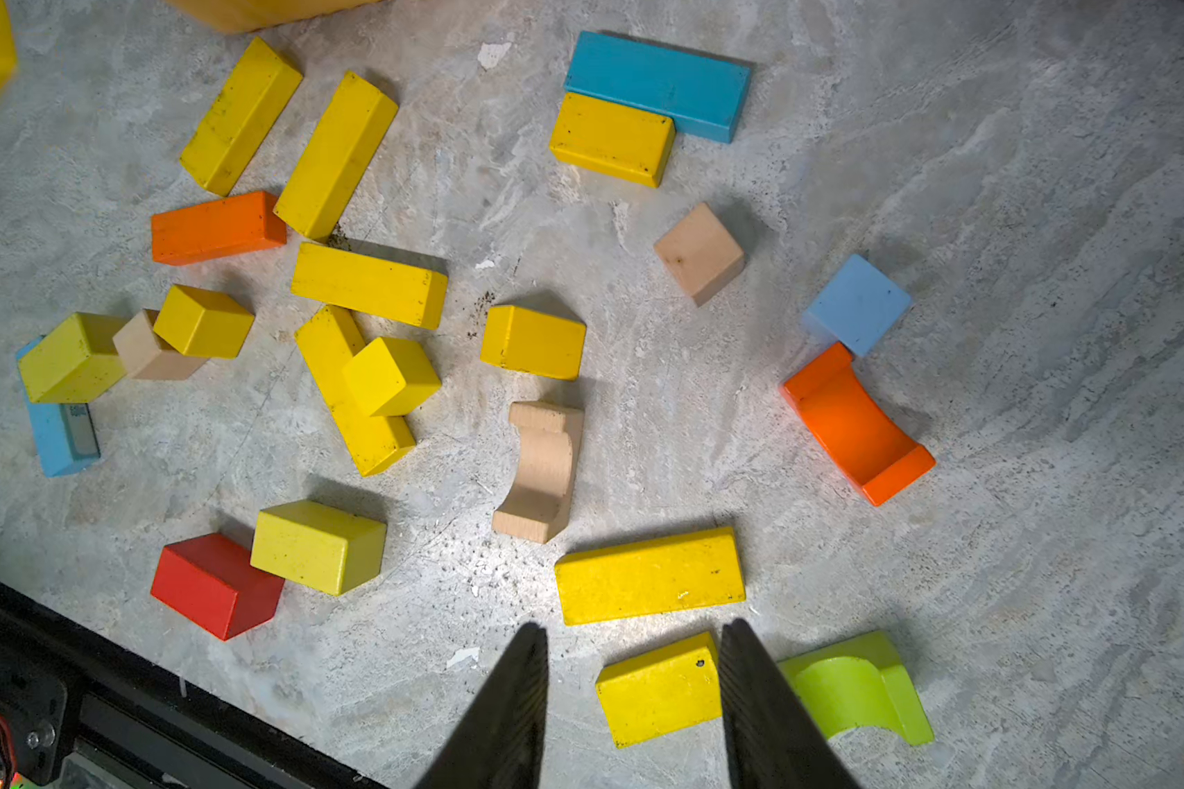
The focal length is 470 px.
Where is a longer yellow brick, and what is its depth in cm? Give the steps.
Location: (673, 573)
Opposite edges: (559, 593), (738, 563)
Size in pixels = sqrt((738 - 559)**2 + (593 - 563)**2) = 181 px
Physical size ~ 8.9 cm
Depth = focal length * physical size / size in pixels = 470 * 8.9 / 181 = 23.1 cm
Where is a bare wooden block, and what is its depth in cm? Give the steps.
Location: (700, 252)
Opposite edges: (673, 276), (728, 231)
Size in pixels = sqrt((728 - 673)**2 + (276 - 231)**2) = 71 px
Physical size ~ 3.0 cm
Depth = focal length * physical size / size in pixels = 470 * 3.0 / 71 = 19.9 cm
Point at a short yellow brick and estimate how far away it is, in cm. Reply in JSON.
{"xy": [321, 547], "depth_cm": 24.4}
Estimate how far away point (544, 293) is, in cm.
25.5
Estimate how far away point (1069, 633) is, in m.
0.204
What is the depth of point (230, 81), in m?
0.284
